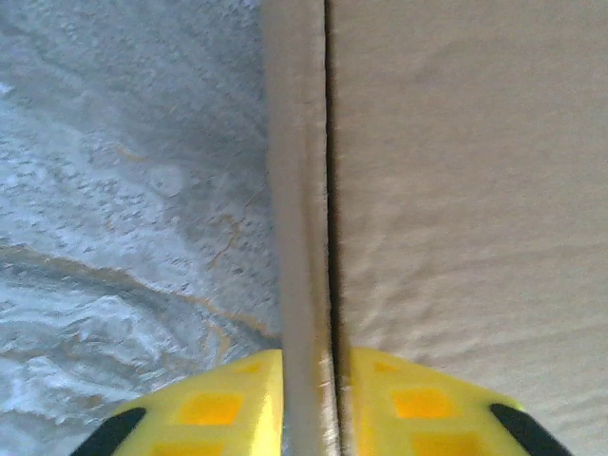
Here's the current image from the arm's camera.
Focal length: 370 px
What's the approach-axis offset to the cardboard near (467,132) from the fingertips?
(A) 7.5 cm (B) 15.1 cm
A
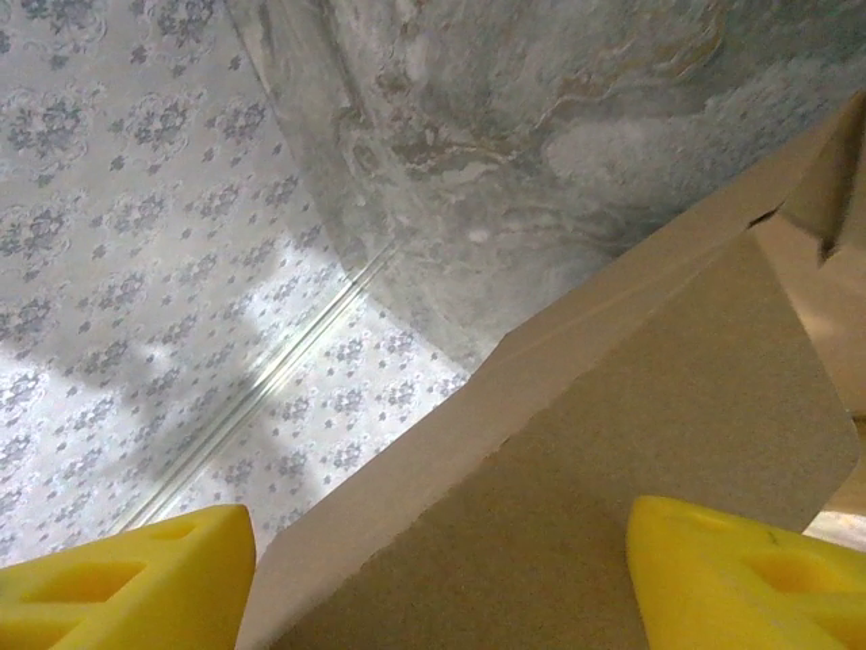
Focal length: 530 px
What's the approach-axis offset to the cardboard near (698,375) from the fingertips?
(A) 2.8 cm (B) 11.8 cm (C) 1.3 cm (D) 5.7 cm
A
